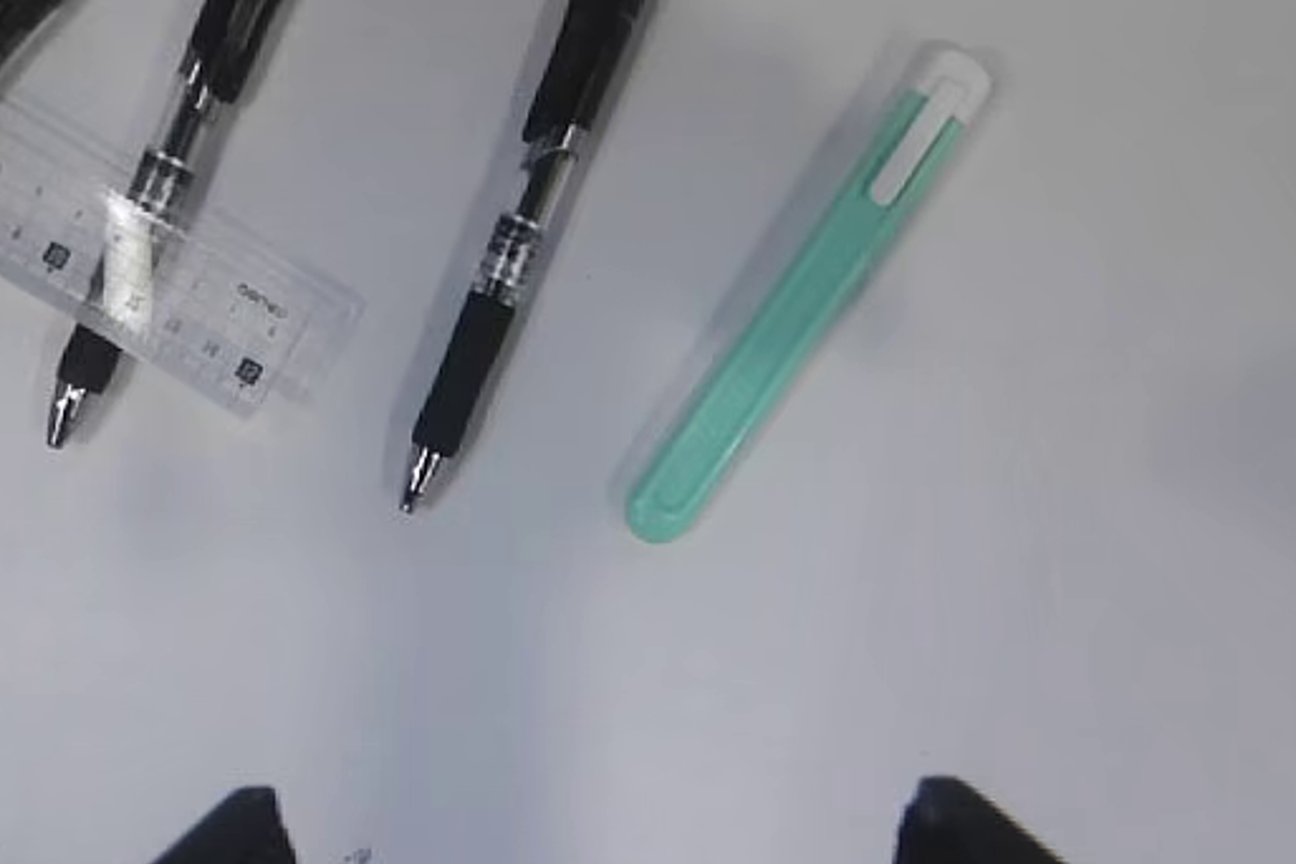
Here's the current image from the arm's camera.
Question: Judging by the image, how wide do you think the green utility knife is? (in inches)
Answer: 0.6 in.

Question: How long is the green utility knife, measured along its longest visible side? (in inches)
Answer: 5.0 in.

